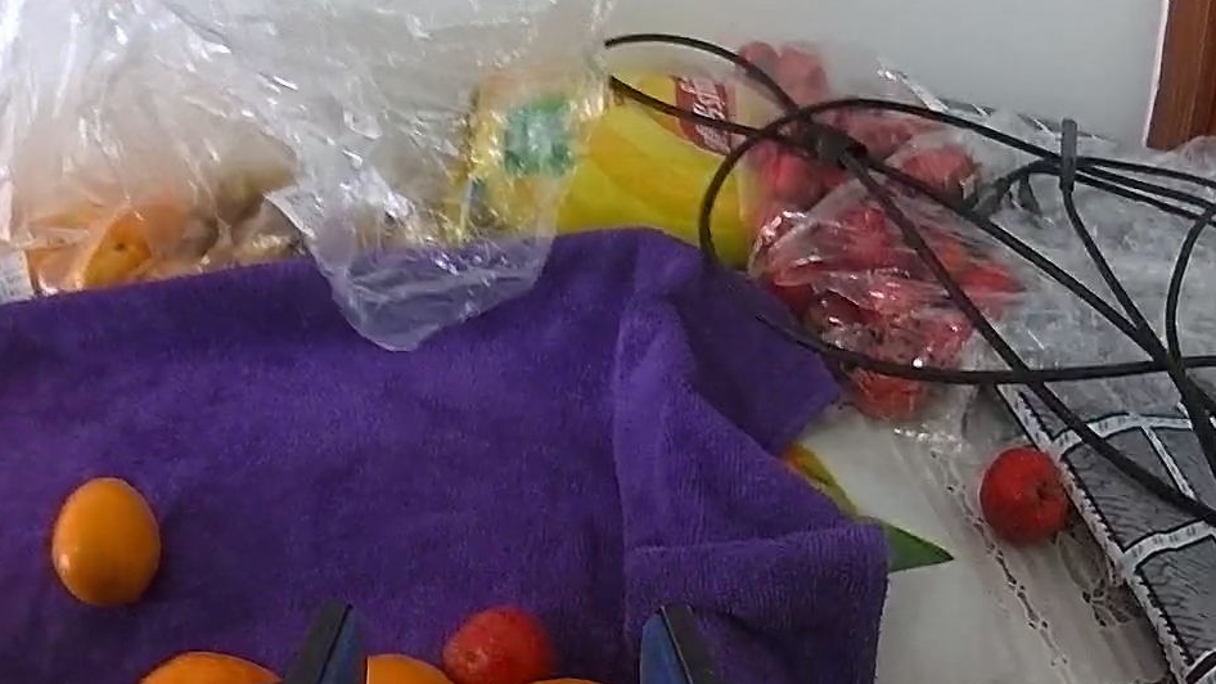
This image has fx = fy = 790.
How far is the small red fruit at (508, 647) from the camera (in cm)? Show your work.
True span ~ 2.3 cm
Edge pixels: (449, 676), (545, 630)
Apparent span = sqrt((545 - 449)**2 + (676 - 630)**2) = 106 px
Distance = focal length * true span / apparent span = 790 * 2.3 / 106 = 17.1 cm
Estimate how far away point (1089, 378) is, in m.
0.183
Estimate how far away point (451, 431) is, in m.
0.246
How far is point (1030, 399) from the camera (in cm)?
19.5
